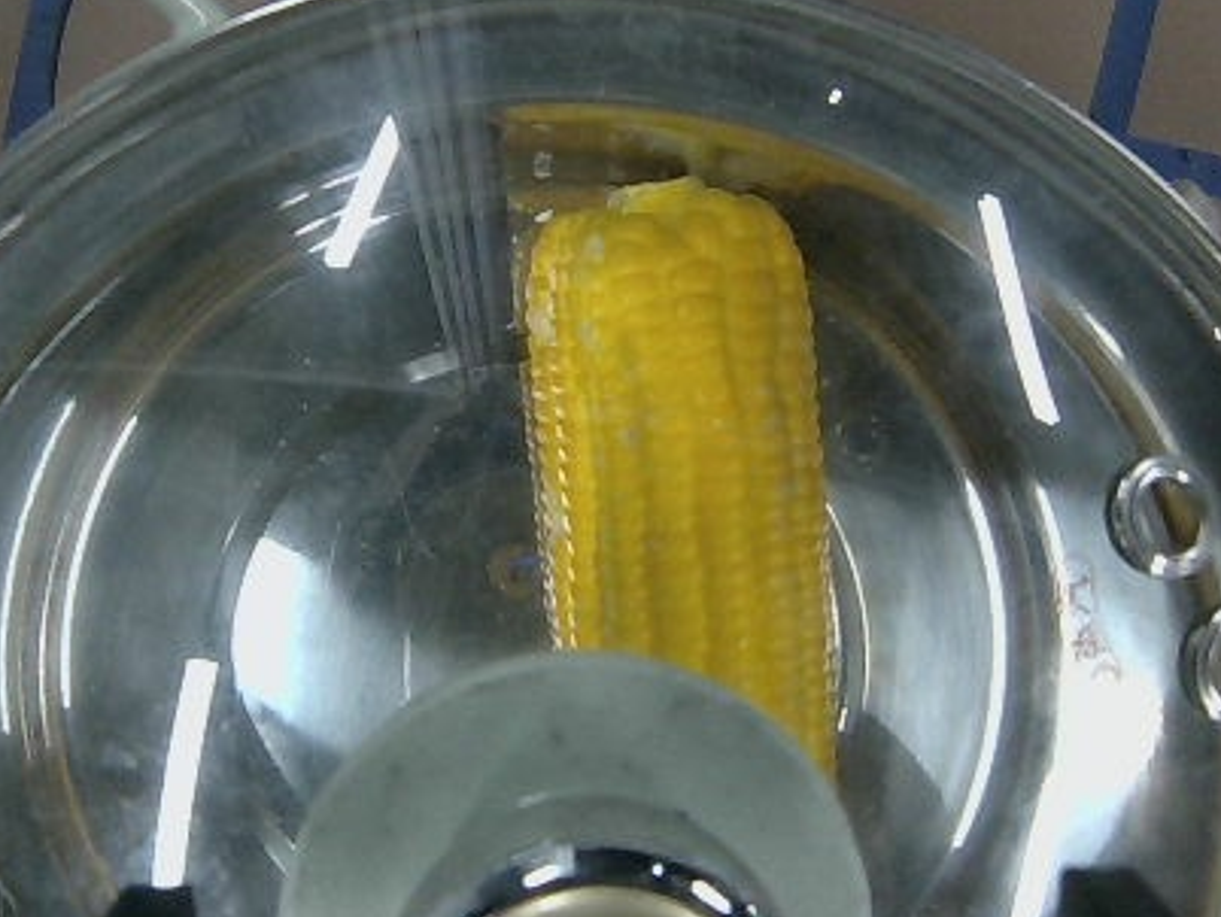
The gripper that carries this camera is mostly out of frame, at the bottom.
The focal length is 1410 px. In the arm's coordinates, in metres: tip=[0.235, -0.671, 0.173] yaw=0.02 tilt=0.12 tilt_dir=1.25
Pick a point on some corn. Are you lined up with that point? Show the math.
Corn: at (675, 456)
Where the gripper would land: (617, 903)
Gap right in the picture ≈ 0.019 m
Gap up in the picture ≈ 0.048 m
Picture right, in the arm's axes = (cos(yaw), sin(yaw)) = (cos(0.02), sin(0.02)) = (1.000, 0.020)
Picture up, in the arm's axes = (-sin(yaw), cos(yaw)) = (-0.020, 1.000)
Move = gap right × picture right + gap up × picture up = 0.019 × (1.000, 0.020) + 0.048 × (-0.020, 1.000) = (0.018, 0.048) m
Goal = tip + move = (0.235, -0.671) + (0.018, 0.048) = (0.253, -0.623) m
Length of the move = √(0.018² + 0.048²) = 0.051 m
Lined up (within 0.02 m)? 0.051 ≥ 0.02, so no
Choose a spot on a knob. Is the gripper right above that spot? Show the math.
Knob: at (587, 879)
Where the gripper would land: (617, 903)
Gap right in the picture ≈ -0.005 m
Gap up in the picture ≈ 0.012 m
Picture right, in the arm's axes = (cos(yaw), sin(yaw)) = (cos(0.02), sin(0.02)) = (1.000, 0.020)
Picture up, in the arm's axes = (-sin(yaw), cos(yaw)) = (-0.020, 1.000)
Move = gap right × picture right + gap up × picture up = -0.005 × (1.000, 0.020) + 0.012 × (-0.020, 1.000) = (-0.005, 0.012) m
Goal = tip + move = (0.235, -0.671) + (-0.005, 0.012) = (0.230, -0.659) m
Length of the move = √((-0.005)² + 0.012²) = 0.013 m
Lined up (within 0.02 m)? 0.013 < 0.02, so yes
